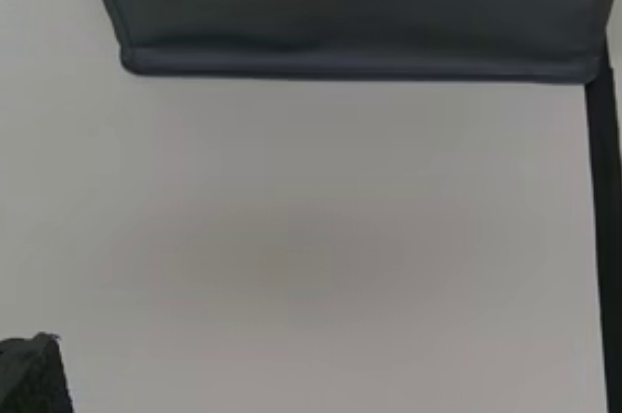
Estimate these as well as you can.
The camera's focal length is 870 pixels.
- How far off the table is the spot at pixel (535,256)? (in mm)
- It's 0 mm up.
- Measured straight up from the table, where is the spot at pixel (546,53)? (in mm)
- It's 16 mm up.
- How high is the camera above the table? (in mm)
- The camera is at 433 mm.
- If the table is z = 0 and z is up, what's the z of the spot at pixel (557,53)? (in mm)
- It's 16 mm up.
